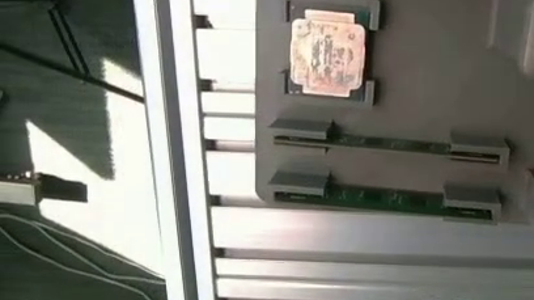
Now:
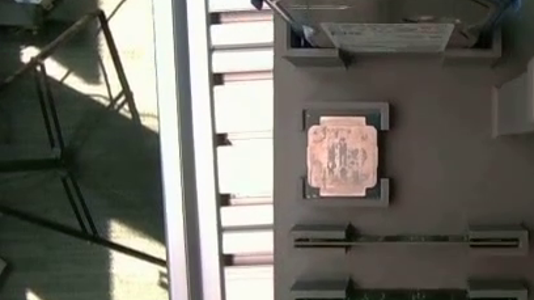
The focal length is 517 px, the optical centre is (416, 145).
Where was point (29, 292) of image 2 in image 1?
[28, 122]
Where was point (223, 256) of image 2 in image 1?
[205, 140]
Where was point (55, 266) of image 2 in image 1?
[51, 100]
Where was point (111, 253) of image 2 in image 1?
[105, 92]
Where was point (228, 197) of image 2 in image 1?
[209, 82]
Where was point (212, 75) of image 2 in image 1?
out of view
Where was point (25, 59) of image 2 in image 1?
out of view
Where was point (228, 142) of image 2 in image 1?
[208, 24]
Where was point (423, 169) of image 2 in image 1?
[411, 74]
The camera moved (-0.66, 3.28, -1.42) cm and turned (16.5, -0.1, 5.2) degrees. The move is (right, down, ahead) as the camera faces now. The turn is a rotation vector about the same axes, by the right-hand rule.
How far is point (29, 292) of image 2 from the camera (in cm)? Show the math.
Same point in image 1: (28, 122)
Lens distortion: too large to triangulate
Depth by eye ≈ 117.4 cm
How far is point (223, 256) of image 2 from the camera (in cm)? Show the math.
Same point in image 1: (205, 140)
Lens distortion: small
Without the rotation = (205, 140) rotated by (-16.5, 0.1, -5.2) degrees = (204, 313)
Disparity in y = 313 - 256 = 57 px
Pixels from centre = 313 - 145 = 168 px
Depth = (focal length · move down - pixels from centre · move ahead) / disparity = (517 · 3.28 - 168 · (-1.42)) / 57 = (1695.76 - (-238.56)) / 57 = 1934.32 / 57 = 33.9 cm
